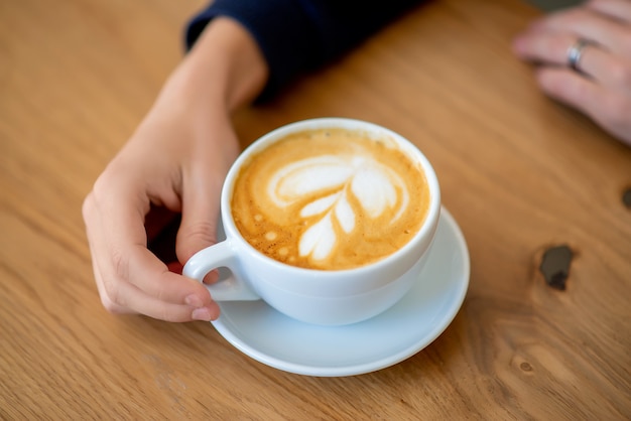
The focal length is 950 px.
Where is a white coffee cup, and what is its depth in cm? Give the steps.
Location: (317, 283)
Edges: (185, 275), (435, 229)
Apparent span = √((435 − 185)² + (275 − 229)²) = 254 px
Physical span ≈ 12.1 cm
Depth = focal length × physical span ÷ apparent span = 950 × 12.1 ÷ 254 = 45.3 cm
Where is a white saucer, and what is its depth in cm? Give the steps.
Location: (364, 334)
Edges: (247, 355), (467, 286)
Apparent span = √((467 − 247)² + (355 − 286)²) = 231 px
Physical span ≈ 11.5 cm
Depth = focal length × physical span ÷ apparent span = 950 × 11.5 ÷ 231 = 47.3 cm
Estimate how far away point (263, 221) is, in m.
0.470
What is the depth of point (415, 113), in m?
0.602
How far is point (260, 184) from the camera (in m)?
0.486
